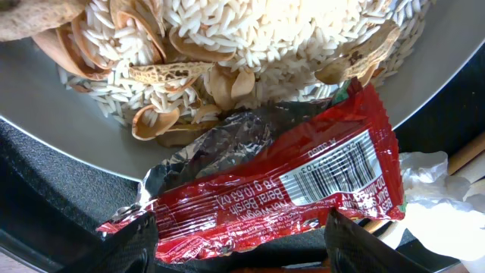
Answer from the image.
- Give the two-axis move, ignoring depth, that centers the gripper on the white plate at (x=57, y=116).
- left 2.5 inches, then up 1.6 inches
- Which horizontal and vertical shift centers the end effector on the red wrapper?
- right 1.1 inches, then up 1.2 inches
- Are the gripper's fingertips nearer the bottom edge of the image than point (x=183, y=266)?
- no
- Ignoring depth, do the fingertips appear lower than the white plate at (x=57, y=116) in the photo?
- yes
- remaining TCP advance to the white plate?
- roughly 0.4 inches
